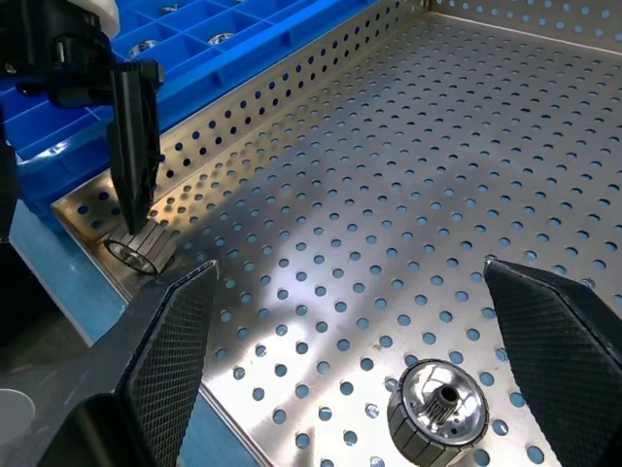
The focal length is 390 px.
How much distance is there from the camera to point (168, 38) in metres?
0.373

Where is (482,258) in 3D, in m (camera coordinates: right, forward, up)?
(0.099, 0.214, -0.014)

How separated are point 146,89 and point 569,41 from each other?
354 mm

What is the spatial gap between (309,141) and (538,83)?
0.189 metres

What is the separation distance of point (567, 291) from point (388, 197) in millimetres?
181

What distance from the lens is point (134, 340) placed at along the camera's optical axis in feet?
0.209

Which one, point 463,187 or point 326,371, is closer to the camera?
point 326,371

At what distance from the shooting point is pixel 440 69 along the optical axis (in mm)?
335

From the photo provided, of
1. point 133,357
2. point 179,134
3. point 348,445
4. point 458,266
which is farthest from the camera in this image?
point 179,134

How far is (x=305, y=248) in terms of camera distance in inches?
9.20

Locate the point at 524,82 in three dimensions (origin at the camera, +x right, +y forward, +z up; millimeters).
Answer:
(176, 304, 122)

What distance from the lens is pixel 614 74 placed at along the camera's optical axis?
0.292 m

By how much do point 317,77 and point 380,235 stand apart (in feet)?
0.583

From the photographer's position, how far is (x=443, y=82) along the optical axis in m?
0.323

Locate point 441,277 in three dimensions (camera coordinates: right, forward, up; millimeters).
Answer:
(75, 210, -24)

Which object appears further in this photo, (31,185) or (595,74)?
(595,74)

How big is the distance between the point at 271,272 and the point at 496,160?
0.168 metres

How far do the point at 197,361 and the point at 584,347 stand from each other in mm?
76

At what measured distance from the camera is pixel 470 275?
0.684 feet

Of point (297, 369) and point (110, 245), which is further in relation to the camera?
point (110, 245)

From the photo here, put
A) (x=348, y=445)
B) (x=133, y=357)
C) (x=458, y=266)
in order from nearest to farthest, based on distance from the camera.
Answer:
(x=133, y=357)
(x=348, y=445)
(x=458, y=266)

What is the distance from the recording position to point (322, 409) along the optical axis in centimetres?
17.6

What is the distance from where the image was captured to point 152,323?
0.068m
